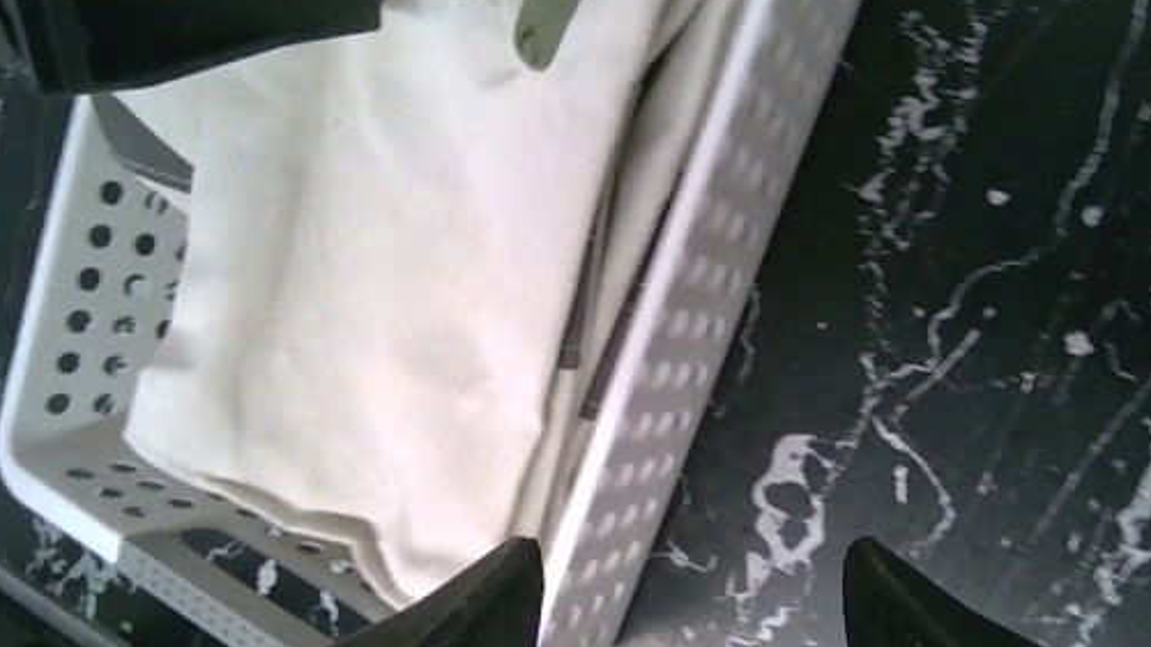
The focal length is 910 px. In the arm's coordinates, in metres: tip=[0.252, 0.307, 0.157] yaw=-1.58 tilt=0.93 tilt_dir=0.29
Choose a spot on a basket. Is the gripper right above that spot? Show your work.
Basket: at (104, 282)
Where the gripper would land: (868, 507)
Gap right in the picture ≈ -0.243 m
Gap up in the picture ≈ 0.073 m
Picture right, in the arm's axes = (cos(yaw), sin(yaw)) = (cos(-1.58), sin(-1.58)) = (-0.009, -1.000)
Picture up, in the arm's axes = (-sin(yaw), cos(yaw)) = (1.000, -0.009)
Move = gap right × picture right + gap up × picture up = -0.243 × (-0.009, -1.000) + 0.073 × (1.000, -0.009) = (0.075, 0.242) m
Goal = tip + move = (0.252, 0.307) + (0.075, 0.242) = (0.327, 0.549) m
Length of the move = √(0.075² + 0.242²) = 0.253 m
Lined up (within 0.02 m)? 0.253 ≥ 0.02, so no
